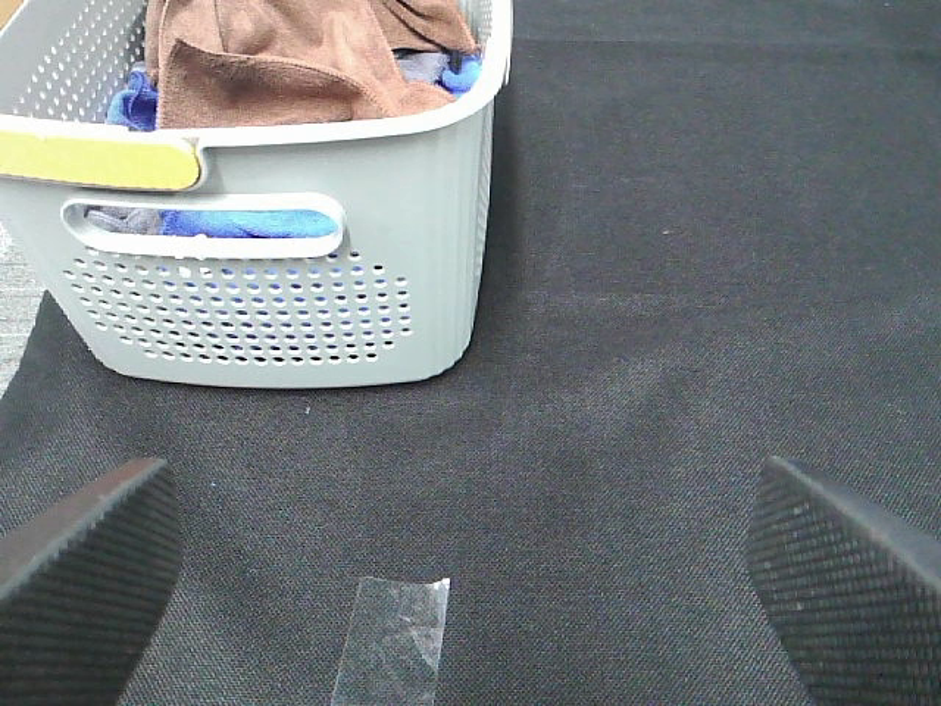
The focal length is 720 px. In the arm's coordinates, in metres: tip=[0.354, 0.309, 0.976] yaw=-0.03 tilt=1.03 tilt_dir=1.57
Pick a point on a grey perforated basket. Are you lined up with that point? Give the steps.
Grey perforated basket: pixel (280, 294)
Spot straight below the gripper: below the image
Gap right in the image: about -0.096 m
Gap up in the image: about 0.182 m
Image right, in the arm's axes = (cos(yaw), sin(yaw)) = (cos(-0.03), sin(-0.03)) = (1.000, -0.030)
Image up, in the arm's axes = (-sin(yaw), cos(yaw)) = (0.030, 1.000)
Move = gap right * image right + gap up * image up = -0.096 * (1.000, -0.030) + 0.182 * (0.030, 1.000) = (-0.091, 0.185) m
Target = tip + move = (0.354, 0.309) + (-0.091, 0.185) = (0.263, 0.494) m
Length of the move = sqrt((-0.091)^2 + 0.185^2) = 0.206 m
Lined up (within 0.02 m)? 0.206 >= 0.02, so no
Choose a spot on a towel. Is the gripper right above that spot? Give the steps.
Towel: pixel (294, 66)
Spot straight below the gripper: below the image
Gap right in the image: about -0.112 m
Gap up in the image: about 0.360 m
Image right, in the arm's axes = (cos(yaw), sin(yaw)) = (cos(-0.03), sin(-0.03)) = (1.000, -0.030)
Image up, in the arm's axes = (-sin(yaw), cos(yaw)) = (0.030, 1.000)
Move = gap right * image right + gap up * image up = -0.112 * (1.000, -0.030) + 0.360 * (0.030, 1.000) = (-0.101, 0.363) m
Target = tip + move = (0.354, 0.309) + (-0.101, 0.363) = (0.253, 0.672) m
Length of the move = sqrt((-0.101)^2 + 0.363^2) = 0.377 m
Lined up (within 0.02 m)? 0.377 >= 0.02, so no
